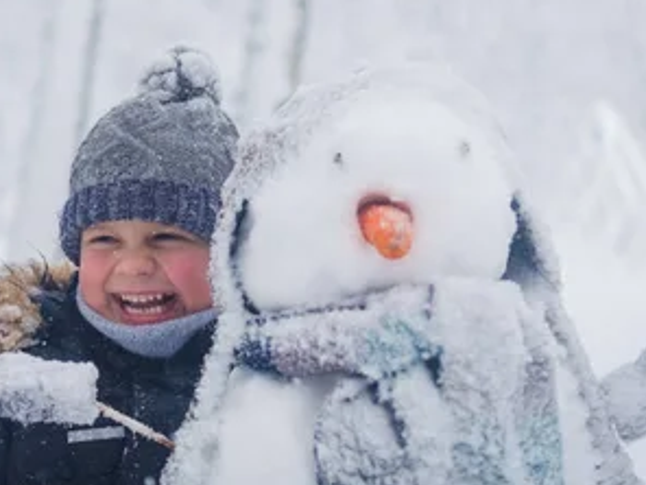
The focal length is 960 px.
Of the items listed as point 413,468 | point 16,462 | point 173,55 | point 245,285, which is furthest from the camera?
point 173,55

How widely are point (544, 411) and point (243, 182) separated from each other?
19.7 inches

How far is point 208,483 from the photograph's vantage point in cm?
118

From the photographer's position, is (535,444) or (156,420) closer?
(535,444)

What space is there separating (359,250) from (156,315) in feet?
2.08

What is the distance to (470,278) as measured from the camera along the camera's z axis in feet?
3.94

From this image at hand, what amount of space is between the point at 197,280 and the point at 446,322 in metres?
0.71

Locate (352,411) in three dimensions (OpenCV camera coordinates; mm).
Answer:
(34, 199, 1126)

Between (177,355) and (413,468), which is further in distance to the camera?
(177,355)

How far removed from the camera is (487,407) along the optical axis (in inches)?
43.8

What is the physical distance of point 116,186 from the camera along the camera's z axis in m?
1.78

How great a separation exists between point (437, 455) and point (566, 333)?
32cm

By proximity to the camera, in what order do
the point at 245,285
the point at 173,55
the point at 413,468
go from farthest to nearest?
the point at 173,55 > the point at 245,285 > the point at 413,468

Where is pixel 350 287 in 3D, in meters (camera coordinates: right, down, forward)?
(0.03, 0.06, 1.21)

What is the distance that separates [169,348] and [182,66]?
0.60 metres

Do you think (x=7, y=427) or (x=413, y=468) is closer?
(x=413, y=468)

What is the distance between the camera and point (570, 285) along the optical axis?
1112 centimetres

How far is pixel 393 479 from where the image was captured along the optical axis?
1.08 meters

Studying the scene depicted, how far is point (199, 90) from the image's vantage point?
194 cm

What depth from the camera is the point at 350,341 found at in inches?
45.2

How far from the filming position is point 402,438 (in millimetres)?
1103

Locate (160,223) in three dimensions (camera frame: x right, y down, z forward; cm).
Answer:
(-30, -3, 175)

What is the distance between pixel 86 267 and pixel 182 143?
0.98 feet
